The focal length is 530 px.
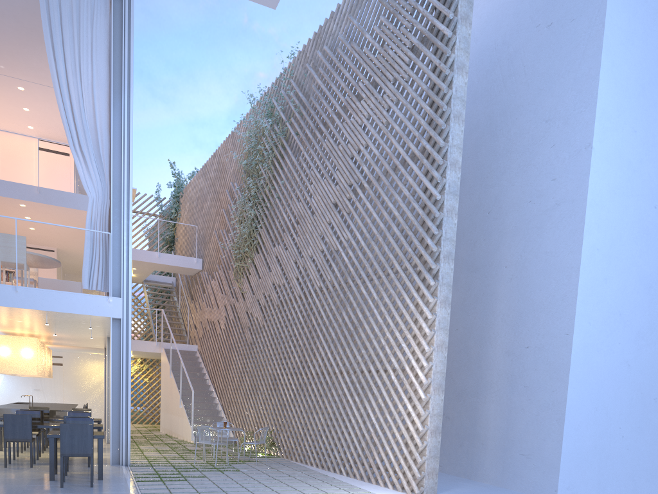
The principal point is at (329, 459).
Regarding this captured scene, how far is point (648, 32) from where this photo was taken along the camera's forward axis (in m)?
3.69

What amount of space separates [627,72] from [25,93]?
5.81 m

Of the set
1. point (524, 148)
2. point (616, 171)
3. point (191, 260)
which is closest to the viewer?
point (616, 171)

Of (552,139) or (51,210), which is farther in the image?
(51,210)

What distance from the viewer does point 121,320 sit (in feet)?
14.3

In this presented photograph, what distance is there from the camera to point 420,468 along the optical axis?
3.88 meters

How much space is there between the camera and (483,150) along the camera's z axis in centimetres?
463

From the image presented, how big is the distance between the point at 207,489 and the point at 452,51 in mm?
3364

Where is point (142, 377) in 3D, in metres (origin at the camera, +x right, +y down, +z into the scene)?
(-3.49, -1.55, 9.91)

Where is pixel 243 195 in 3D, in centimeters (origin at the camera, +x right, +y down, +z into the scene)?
(-107, -331, 663)

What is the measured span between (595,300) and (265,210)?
3838 millimetres

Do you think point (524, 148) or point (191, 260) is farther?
point (191, 260)

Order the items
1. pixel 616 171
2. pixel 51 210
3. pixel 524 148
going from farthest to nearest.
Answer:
pixel 51 210, pixel 524 148, pixel 616 171

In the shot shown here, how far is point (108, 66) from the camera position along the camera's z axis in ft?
13.8

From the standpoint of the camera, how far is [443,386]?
3.82m

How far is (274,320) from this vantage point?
591cm

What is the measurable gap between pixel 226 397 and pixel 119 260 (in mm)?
3005

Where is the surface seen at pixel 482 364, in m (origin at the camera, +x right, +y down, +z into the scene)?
(1.35, -0.84, 4.65)

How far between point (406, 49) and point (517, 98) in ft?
3.49

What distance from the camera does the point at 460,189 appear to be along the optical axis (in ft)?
16.2

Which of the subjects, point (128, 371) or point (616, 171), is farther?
point (128, 371)

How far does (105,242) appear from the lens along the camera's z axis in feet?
14.3

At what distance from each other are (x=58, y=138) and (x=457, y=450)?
630cm
